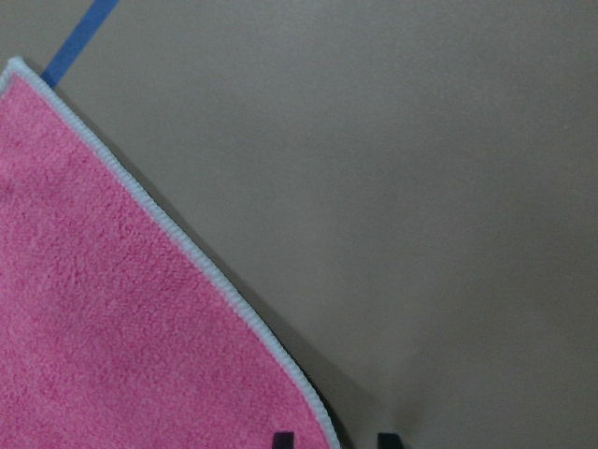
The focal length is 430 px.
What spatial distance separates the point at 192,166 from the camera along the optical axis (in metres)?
0.182

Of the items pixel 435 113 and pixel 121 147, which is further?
pixel 121 147

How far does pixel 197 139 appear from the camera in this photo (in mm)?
180

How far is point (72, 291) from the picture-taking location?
201 mm

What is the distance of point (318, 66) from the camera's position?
6.43 inches

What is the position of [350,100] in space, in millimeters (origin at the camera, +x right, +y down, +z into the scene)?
(19, -45, 160)

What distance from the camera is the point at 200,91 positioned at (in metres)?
0.179

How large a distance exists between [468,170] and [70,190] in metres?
0.173

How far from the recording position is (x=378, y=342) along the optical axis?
162mm

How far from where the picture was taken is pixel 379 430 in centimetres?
16.4

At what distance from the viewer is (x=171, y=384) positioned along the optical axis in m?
0.187

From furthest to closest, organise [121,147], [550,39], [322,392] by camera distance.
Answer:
[121,147]
[322,392]
[550,39]

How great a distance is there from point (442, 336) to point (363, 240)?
0.145 ft

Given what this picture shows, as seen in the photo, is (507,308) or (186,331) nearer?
(507,308)

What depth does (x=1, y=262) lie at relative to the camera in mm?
215

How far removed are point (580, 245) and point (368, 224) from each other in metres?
0.070

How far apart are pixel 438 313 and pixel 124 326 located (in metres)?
0.134

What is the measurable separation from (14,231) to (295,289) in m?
0.146

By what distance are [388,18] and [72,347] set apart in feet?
0.646

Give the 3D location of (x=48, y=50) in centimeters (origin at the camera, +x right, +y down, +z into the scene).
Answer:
(-11.8, -8.1, 20.2)

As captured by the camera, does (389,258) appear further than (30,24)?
No

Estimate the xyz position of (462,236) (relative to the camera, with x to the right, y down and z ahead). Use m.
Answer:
(0.057, 0.005, 0.151)

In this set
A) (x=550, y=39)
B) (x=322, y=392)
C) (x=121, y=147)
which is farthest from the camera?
(x=121, y=147)
